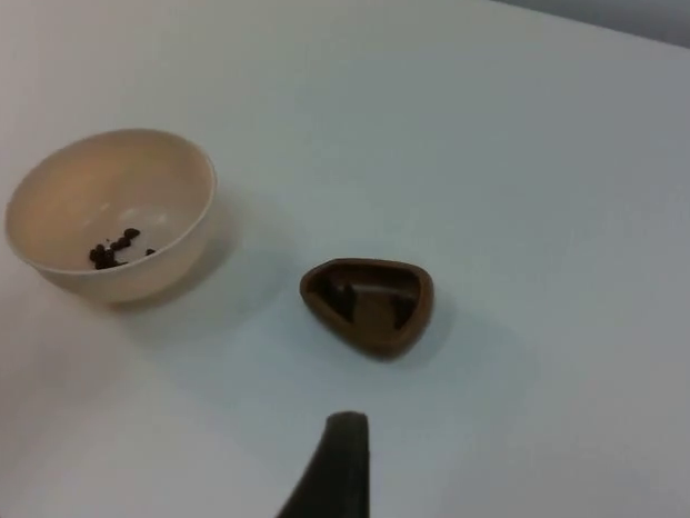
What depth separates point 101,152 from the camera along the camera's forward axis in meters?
0.525

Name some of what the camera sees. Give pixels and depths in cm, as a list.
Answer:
- cup (370,337): 44.2 cm
- bowl (103,188): 53.6 cm

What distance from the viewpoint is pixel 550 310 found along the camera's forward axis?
18.63 inches

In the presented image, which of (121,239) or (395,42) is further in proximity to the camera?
(395,42)

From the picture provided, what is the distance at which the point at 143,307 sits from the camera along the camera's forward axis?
494mm

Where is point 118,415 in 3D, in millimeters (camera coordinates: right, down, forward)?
(-145, 100, 435)

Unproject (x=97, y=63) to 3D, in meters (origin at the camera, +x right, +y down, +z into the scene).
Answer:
(-0.256, -0.201, 0.712)

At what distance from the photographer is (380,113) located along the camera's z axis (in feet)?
2.079

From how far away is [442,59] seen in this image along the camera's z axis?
68.9cm

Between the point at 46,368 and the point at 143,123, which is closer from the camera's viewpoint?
the point at 46,368

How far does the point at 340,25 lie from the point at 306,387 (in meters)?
0.451

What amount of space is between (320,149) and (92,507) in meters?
0.343

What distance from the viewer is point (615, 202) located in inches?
21.30

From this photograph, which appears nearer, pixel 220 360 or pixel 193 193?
pixel 220 360

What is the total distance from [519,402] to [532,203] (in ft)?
0.605

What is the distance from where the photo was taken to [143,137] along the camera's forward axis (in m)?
0.522

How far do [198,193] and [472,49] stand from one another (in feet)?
1.131

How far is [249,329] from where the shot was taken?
47.5 centimetres
